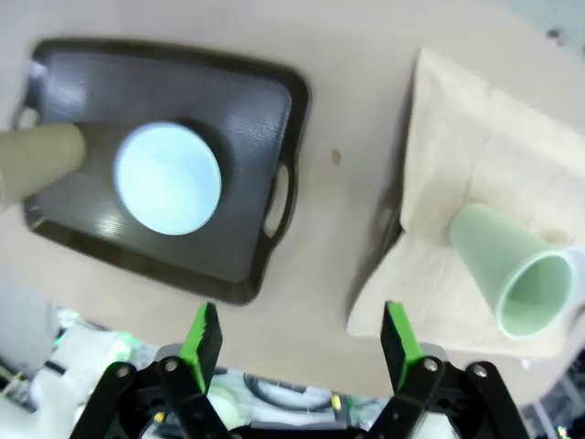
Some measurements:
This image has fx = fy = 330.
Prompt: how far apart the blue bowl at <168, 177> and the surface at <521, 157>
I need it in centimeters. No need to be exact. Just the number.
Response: 40

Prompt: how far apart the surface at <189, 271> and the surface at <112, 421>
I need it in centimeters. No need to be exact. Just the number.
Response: 36

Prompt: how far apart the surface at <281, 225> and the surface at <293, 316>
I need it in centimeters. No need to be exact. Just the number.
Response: 15

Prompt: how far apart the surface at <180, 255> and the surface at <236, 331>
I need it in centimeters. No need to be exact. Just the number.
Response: 14

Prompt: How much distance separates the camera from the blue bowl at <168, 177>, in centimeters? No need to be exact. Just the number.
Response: 32

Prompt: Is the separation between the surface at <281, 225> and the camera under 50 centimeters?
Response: yes

